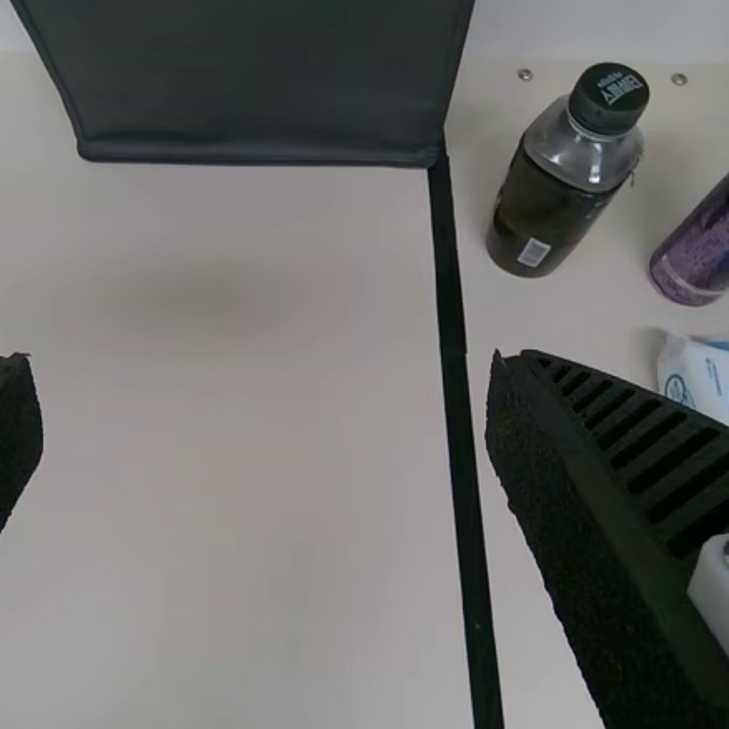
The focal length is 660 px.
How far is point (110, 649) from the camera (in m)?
0.392
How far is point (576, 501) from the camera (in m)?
0.078
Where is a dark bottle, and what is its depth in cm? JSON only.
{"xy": [578, 153], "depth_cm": 38.9}
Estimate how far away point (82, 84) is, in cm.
47.7
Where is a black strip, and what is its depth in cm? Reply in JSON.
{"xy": [485, 686], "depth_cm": 38.4}
